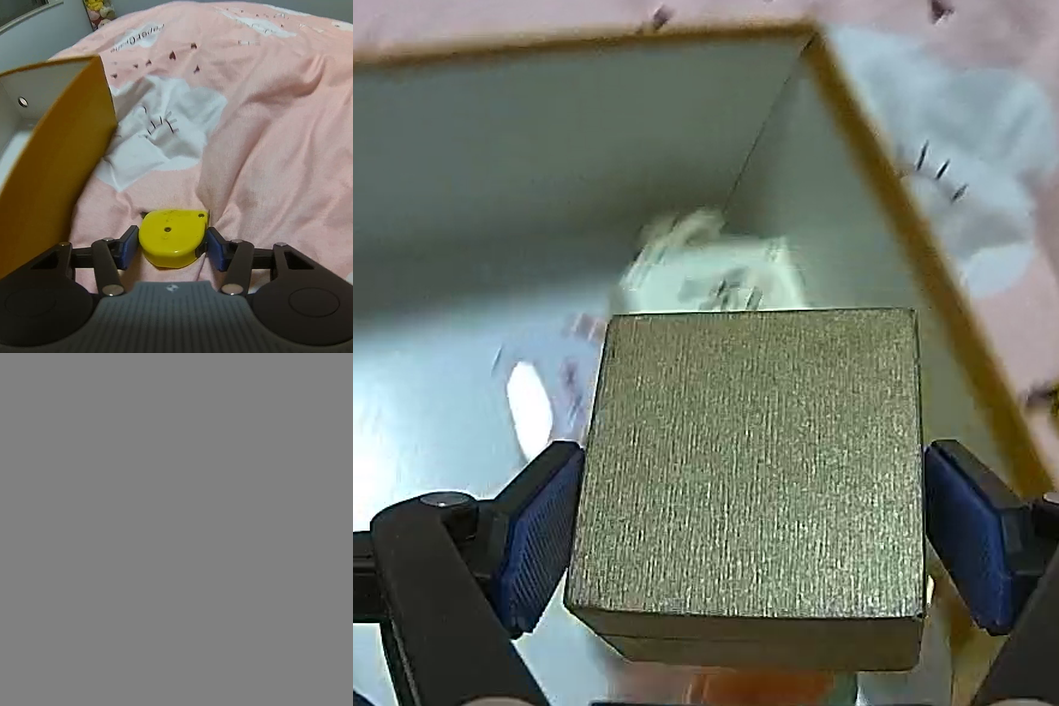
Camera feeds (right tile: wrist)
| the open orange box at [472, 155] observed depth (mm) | 300 |
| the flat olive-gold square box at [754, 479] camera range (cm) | 13 |
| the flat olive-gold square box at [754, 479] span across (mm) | 50 |
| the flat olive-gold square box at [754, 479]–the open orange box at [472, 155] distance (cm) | 21 |
